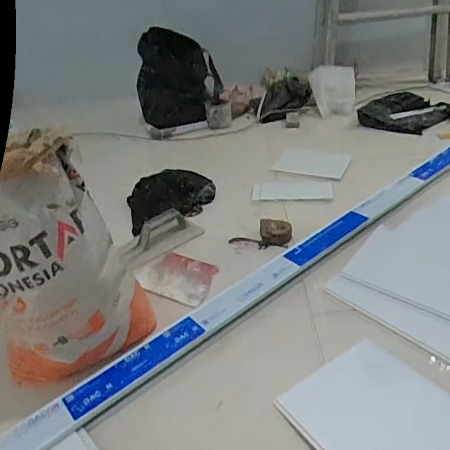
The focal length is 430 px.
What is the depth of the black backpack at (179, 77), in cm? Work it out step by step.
Endpoints: (160, 27), (160, 129)
Physical size ≈ 39.2 cm
Size in the image = 129 - 27 = 102 px
Depth = focal length × physical size / size in the image = 430 × 39.2 / 102 = 165.3 cm
